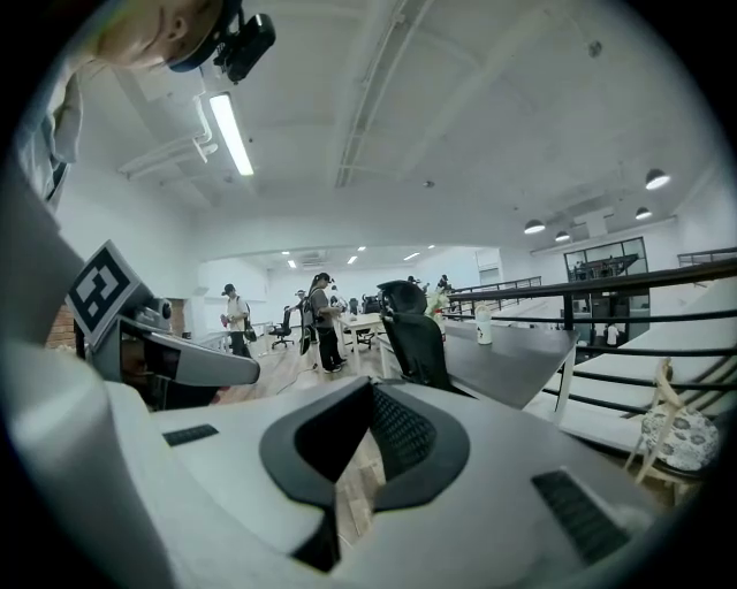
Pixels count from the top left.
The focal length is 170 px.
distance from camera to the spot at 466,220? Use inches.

142.6 in

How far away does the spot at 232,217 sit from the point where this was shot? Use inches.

101.5 in

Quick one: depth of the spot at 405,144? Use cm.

220.3 cm

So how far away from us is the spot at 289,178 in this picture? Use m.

2.654 m

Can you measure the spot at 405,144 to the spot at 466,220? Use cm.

232.1 cm

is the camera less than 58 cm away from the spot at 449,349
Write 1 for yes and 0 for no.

0

